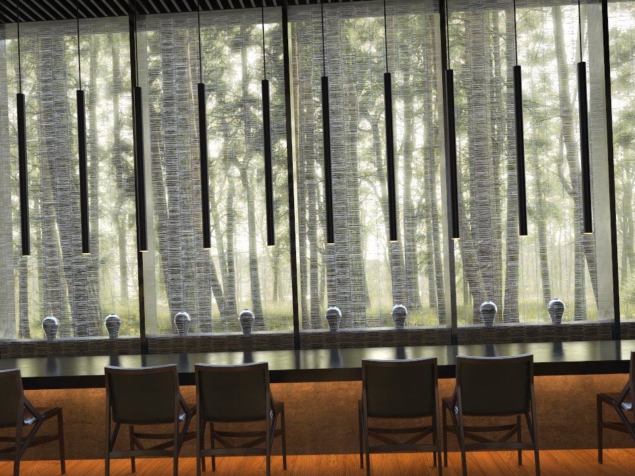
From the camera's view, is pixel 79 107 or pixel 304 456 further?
pixel 79 107

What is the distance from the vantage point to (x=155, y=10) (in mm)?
5705

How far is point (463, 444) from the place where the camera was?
3.43 meters

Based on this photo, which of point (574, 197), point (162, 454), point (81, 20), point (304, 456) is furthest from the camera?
point (81, 20)

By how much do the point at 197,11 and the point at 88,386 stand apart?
3672 millimetres

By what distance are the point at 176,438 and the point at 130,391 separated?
418 mm

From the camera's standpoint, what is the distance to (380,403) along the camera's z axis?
3.55m

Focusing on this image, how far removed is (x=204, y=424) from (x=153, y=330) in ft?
7.12

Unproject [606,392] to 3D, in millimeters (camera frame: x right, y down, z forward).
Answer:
(1948, 1044, 3861)

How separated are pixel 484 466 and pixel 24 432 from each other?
3.44 m

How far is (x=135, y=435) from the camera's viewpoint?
13.2ft

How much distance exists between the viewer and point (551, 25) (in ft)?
60.9

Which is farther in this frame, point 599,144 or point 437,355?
point 599,144

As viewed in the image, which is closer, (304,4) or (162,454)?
(162,454)

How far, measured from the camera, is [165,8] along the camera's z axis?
5774 millimetres

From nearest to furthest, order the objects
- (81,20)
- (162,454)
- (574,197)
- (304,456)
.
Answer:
1. (162,454)
2. (304,456)
3. (574,197)
4. (81,20)

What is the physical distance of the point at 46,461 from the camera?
4.38 metres

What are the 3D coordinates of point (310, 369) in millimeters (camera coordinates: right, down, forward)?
(-46, 908, 3984)

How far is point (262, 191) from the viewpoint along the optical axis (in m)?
5.70

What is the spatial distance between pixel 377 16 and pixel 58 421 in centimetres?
470

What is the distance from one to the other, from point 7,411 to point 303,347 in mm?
2656

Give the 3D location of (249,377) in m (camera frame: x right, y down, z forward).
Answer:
(-0.42, 0.86, 3.56)

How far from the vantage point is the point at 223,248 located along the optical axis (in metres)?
5.69
